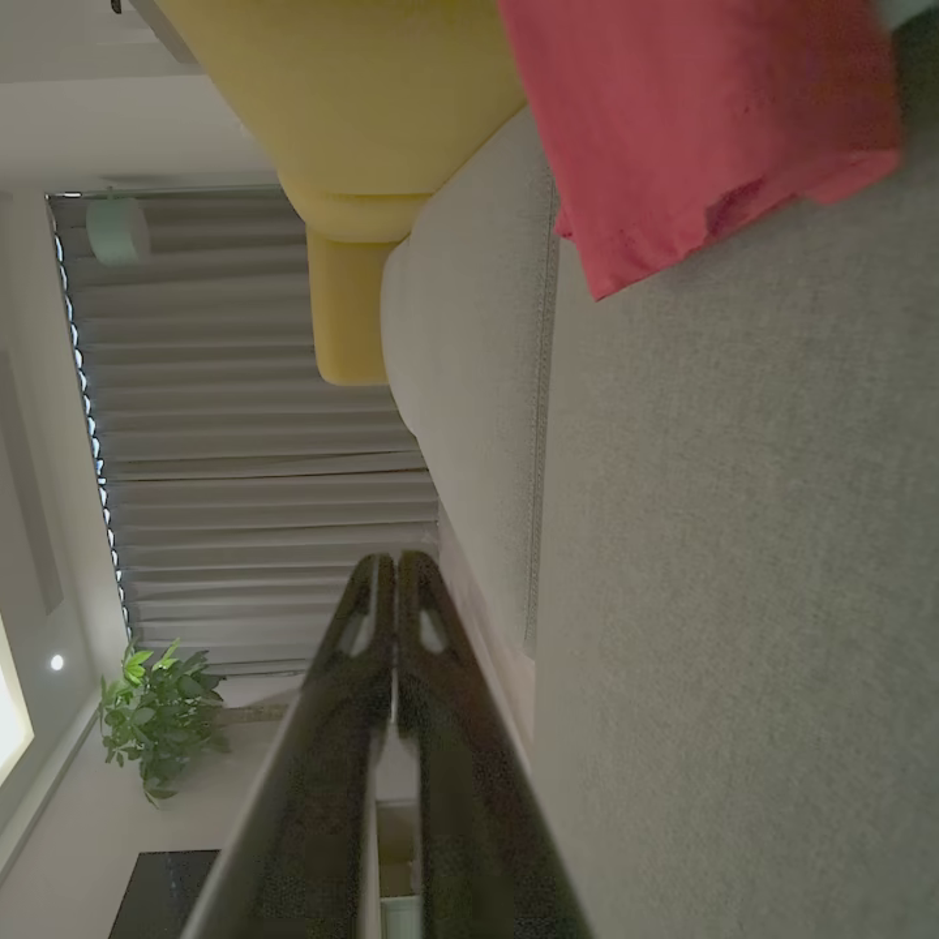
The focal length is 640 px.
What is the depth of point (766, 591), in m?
0.17
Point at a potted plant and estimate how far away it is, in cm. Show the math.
Location: (159, 702)
Endpoints: (155, 662), (173, 794)
Size in pixels = √((173 − 155)² + (794 − 662)²) = 133 px
Actual size ≈ 68.8 cm
Distance from the camera = focal length × actual size / size in pixels = 640 × 68.8 / 133 = 331.1 cm
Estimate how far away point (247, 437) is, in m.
3.67
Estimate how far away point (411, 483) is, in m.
3.81
